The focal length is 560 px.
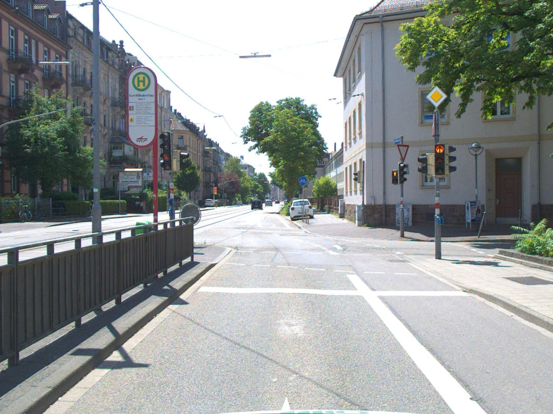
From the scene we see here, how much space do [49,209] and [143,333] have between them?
37740 millimetres

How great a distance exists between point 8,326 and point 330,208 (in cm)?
5052

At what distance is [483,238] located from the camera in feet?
69.9

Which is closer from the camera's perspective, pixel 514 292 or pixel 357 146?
pixel 514 292

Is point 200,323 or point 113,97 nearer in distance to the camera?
point 200,323

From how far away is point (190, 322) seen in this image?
7095mm

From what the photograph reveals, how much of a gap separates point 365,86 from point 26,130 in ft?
83.3

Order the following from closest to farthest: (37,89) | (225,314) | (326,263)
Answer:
(225,314)
(326,263)
(37,89)

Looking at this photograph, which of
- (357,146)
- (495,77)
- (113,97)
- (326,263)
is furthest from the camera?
(113,97)

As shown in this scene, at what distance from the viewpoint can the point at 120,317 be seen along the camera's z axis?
6.82 metres

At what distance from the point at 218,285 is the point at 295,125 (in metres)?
48.6

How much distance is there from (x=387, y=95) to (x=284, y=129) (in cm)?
2919

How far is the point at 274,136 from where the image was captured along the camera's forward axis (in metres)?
58.0

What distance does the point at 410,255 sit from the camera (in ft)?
53.4

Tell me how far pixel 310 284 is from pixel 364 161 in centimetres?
1921

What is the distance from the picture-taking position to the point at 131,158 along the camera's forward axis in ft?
225

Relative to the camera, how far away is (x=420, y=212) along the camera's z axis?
2781 centimetres

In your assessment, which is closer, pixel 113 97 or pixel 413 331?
pixel 413 331

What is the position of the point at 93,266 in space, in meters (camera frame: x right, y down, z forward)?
(-2.12, 0.67, 6.56)

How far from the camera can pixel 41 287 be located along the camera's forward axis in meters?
5.26

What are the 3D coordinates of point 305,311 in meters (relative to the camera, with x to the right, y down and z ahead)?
(0.41, 1.40, 7.90)

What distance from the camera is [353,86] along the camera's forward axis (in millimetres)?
33453

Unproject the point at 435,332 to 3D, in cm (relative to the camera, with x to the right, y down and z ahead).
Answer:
(190, 144, 662)
